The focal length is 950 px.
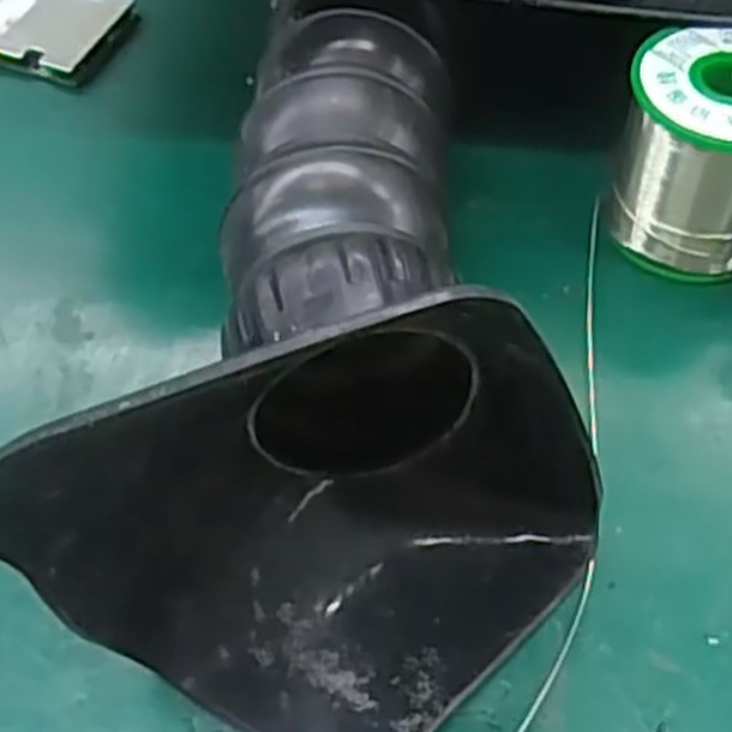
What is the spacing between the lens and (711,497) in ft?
1.03

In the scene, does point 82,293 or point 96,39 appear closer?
point 82,293

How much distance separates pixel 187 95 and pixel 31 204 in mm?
92

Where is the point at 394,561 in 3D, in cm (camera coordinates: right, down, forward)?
(0.9, 6.2, 30.0)

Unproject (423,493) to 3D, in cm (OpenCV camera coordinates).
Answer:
(1.8, 4.1, 30.2)

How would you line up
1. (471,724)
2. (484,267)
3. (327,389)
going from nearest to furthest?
(471,724), (327,389), (484,267)

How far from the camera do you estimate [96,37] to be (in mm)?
458

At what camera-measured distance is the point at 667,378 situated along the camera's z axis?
34.2 centimetres

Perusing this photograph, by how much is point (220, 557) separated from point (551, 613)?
0.10 m

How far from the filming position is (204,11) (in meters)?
0.47

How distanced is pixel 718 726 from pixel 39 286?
0.29 m

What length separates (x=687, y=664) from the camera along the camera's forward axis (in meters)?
0.28

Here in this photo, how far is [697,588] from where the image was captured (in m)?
0.30

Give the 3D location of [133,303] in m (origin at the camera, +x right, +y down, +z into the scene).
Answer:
(-0.091, -0.025, 0.381)

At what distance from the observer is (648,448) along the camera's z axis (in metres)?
0.32

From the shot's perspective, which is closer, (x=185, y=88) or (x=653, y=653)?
(x=653, y=653)

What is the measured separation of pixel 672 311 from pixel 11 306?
25.4cm

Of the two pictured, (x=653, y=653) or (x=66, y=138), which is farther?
(x=66, y=138)

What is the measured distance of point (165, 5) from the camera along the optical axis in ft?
1.55

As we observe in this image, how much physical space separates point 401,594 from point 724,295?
17.9 centimetres

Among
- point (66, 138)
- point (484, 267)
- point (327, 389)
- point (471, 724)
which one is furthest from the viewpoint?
point (66, 138)

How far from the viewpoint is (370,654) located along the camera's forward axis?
0.941 feet

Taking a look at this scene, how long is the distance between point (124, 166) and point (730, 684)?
315mm
